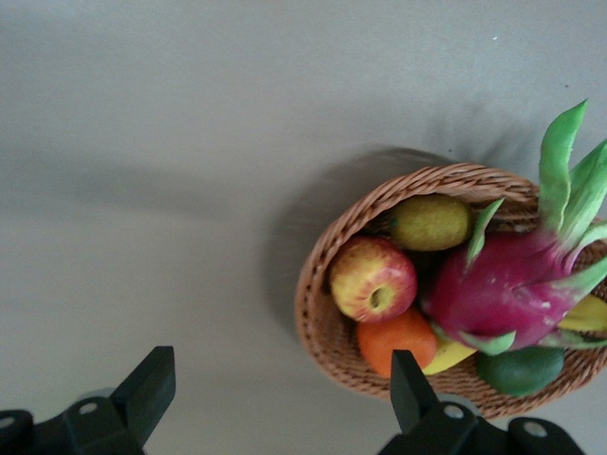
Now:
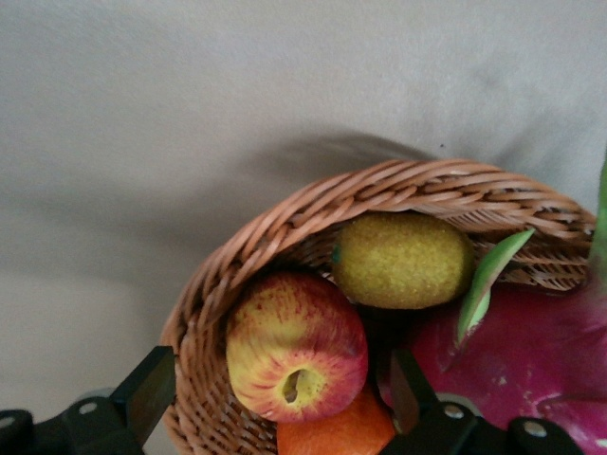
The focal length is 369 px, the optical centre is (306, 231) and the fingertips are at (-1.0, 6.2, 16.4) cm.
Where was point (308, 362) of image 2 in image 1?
[386, 282]
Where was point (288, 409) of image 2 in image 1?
[373, 312]
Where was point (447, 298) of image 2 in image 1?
[460, 241]
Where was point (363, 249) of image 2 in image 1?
[412, 217]
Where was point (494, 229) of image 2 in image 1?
[485, 200]
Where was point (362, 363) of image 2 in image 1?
[414, 281]
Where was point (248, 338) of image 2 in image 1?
[351, 272]
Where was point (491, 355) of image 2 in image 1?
[486, 269]
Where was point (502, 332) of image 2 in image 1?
[491, 256]
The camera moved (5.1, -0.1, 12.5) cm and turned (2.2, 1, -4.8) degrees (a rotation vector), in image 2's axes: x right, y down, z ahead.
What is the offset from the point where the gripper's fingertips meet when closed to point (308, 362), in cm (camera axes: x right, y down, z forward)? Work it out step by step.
Match in image 1: (386, 282)
Lens distortion: small
Corrected for the turn = (386, 282) rotated by (-2.2, -1, 4.8) degrees = (375, 303)
Disparity in x = 375 - 308 = 67 px
Pixels from centre = 375 - 306 = 69 px
Depth = (focal length × move right - pixels from centre × move ahead) / disparity = (369 × 5.1 - 69 × 12.5) / 67 = (1881.9 - 862.5) / 67 = 1019.4 / 67 = 15.2 cm
Right of the camera = (x - centre x) × depth / focal length = (308 - 306) × 15.2 / 369 = 0.1 cm
Down from the camera = (y - centre y) × depth / focal length = (362 - 231) × 15.2 / 369 = 5.4 cm
Offset = (right, down, depth) - fingertips = (0.1, 5.4, 15.2) - (-1.0, 6.2, 16.4) = (1.1, -0.8, -1.2) cm
Between the fingers? yes
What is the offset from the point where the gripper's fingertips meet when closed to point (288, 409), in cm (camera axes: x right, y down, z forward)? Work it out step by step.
Match in image 1: (373, 312)
Lens distortion: small
Corrected for the turn = (373, 312) rotated by (-2.2, -1, 4.8) degrees = (359, 332)
Disparity in y = 332 - 409 = -77 px
Pixels from centre = 332 - 231 = 101 px
Depth = (focal length × move down - pixels from centre × move ahead) / disparity = (369 × (-0.1) - 101 × 12.5) / (-77) = (-36.9 - 1262.5) / (-77) = -1299.4 / (-77) = 16.9 cm
Right of the camera = (x - centre x) × depth / focal length = (288 - 306) × 16.9 / 369 = -0.8 cm
Down from the camera = (y - centre y) × depth / focal length = (409 - 231) × 16.9 / 369 = 8.2 cm
Offset = (right, down, depth) - fingertips = (-0.8, 8.2, 16.9) - (-1.0, 6.2, 16.4) = (0.2, 2.0, 0.5) cm
Between the fingers? no
